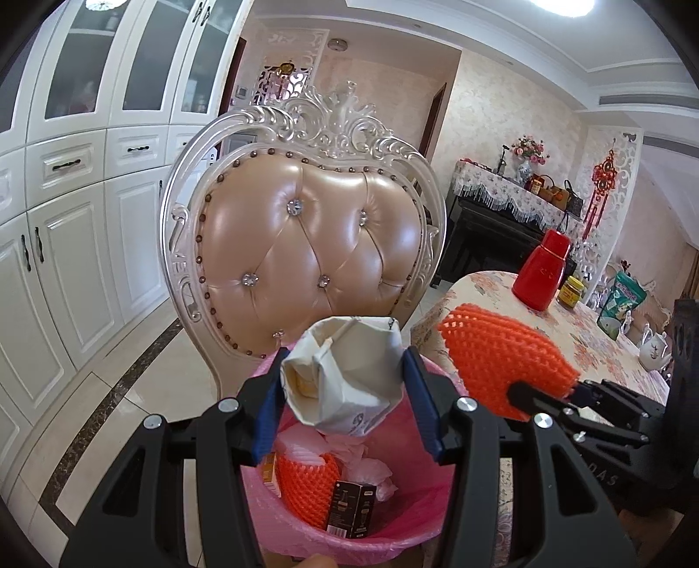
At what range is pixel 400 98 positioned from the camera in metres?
3.15

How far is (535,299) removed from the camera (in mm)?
645

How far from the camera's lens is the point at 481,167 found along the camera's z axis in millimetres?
2068

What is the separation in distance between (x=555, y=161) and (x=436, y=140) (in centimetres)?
144.3

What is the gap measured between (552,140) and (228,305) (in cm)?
338.3

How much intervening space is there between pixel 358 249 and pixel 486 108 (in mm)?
2767

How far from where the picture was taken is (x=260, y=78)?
2394 mm

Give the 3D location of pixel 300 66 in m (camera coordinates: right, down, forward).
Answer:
(-0.543, -2.546, 2.291)

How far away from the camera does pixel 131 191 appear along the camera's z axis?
83.0 centimetres

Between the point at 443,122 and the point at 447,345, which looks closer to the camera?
the point at 447,345

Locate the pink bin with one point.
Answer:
(306,530)

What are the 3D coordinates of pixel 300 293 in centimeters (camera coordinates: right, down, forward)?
(-7.7, 1.0, 43.7)

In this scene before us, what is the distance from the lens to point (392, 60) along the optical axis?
106.23 inches

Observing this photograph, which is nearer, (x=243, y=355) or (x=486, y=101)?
(x=243, y=355)

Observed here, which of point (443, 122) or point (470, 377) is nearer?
point (470, 377)

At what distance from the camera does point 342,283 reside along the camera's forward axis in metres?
0.47

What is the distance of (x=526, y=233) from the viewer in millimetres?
2134

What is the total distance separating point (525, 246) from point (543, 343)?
2.60 metres
